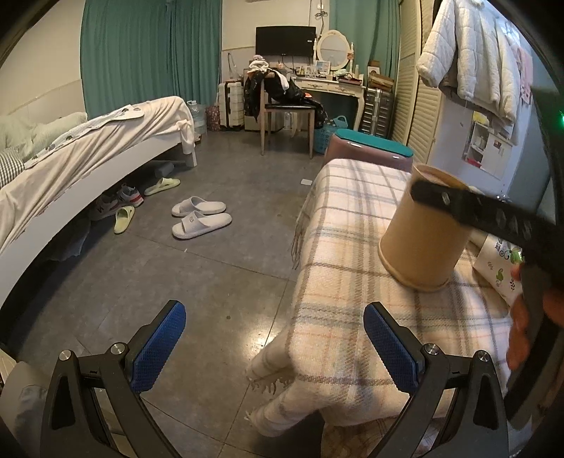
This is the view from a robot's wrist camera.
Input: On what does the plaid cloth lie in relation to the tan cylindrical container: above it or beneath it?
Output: Beneath the container
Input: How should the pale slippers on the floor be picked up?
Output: Grasp each slipper gently by its upper strap and lift it straight up from the floor.
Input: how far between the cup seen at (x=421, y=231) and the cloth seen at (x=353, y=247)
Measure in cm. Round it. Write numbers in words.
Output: seven centimetres
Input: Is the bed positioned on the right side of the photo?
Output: No, the bed is on the left side.
